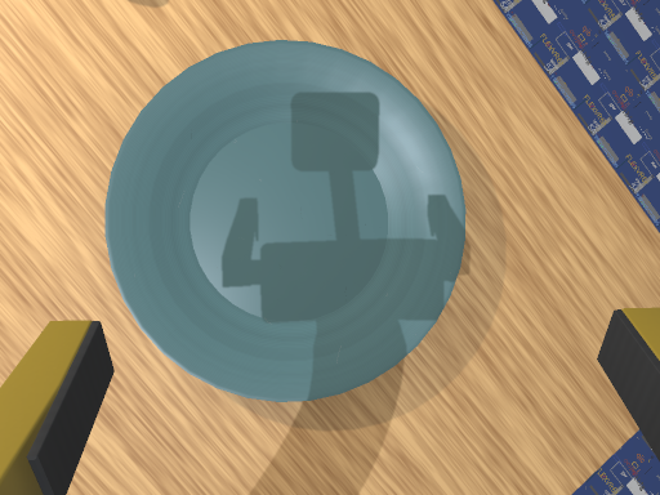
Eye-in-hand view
the plate at 285,221 depth from viewpoint ... 420 mm
direct distance the plate at 285,221–the surface at 111,348 ... 154 mm
est. distance the surface at 441,77 to the surface at 379,362 ... 224 mm
farther from lens, the surface at 592,303 or the surface at 111,348 ... The surface at 592,303
